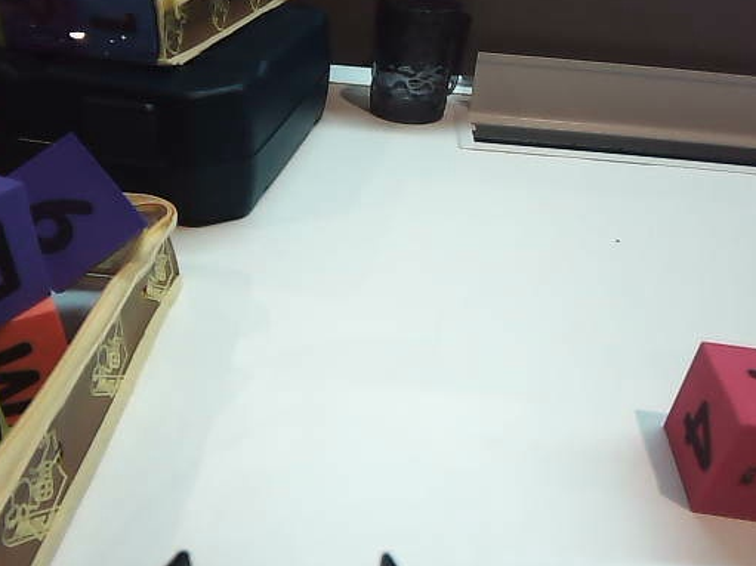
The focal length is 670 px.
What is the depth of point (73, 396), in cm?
25.0
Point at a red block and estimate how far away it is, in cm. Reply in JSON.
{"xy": [740, 416], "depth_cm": 24.9}
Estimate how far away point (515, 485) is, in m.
0.279
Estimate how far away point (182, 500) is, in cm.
26.3
